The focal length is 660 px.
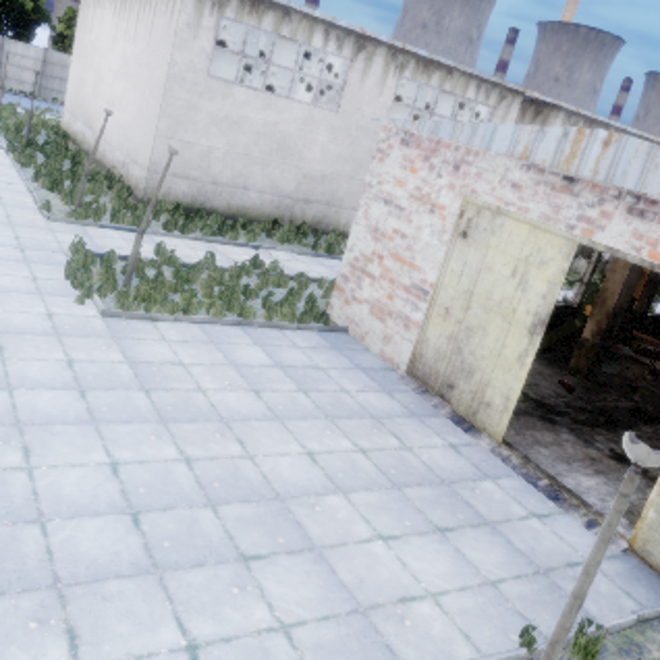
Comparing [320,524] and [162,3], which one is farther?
[162,3]

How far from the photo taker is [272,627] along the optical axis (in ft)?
22.2

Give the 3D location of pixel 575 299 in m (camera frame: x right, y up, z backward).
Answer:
(7.97, 1.03, -21.91)

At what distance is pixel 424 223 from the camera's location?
14265 millimetres

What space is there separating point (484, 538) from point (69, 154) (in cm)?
2539

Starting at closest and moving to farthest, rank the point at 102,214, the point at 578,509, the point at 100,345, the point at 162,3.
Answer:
1. the point at 578,509
2. the point at 100,345
3. the point at 102,214
4. the point at 162,3

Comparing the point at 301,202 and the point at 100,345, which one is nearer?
the point at 100,345

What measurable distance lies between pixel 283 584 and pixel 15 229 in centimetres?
1317

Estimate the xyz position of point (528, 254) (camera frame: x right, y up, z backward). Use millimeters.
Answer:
(3529, 1382, -11967)

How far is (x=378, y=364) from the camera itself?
14.8m

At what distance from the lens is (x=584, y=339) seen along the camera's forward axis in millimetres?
17833

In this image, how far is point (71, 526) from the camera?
726 cm

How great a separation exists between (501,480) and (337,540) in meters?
3.93

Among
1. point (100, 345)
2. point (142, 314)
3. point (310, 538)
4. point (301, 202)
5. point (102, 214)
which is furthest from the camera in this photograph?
point (301, 202)

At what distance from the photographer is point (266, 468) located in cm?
951

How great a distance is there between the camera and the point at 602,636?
7.62m

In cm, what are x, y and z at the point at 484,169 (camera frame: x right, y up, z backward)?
(300, 316, -1292)

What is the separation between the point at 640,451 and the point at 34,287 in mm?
12061

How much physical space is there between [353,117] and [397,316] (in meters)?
14.1

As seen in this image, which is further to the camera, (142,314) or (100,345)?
(142,314)

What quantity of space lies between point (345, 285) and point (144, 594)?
10791mm

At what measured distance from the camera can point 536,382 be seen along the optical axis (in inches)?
647

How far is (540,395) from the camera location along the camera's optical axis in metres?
15.6
